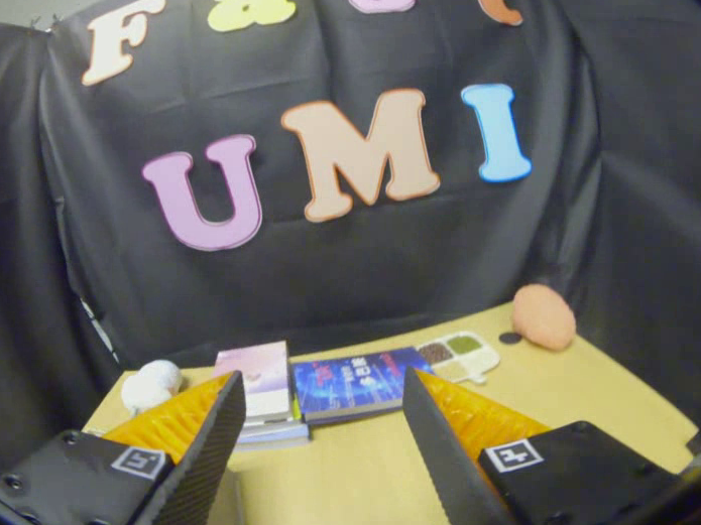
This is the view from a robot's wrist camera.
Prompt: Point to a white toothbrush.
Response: Not in this picture

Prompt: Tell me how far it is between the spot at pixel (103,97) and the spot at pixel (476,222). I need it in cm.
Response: 113.7 cm

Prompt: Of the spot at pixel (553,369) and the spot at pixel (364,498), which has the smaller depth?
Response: The spot at pixel (364,498)

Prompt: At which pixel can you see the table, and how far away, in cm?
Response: (342,491), 37.0 cm

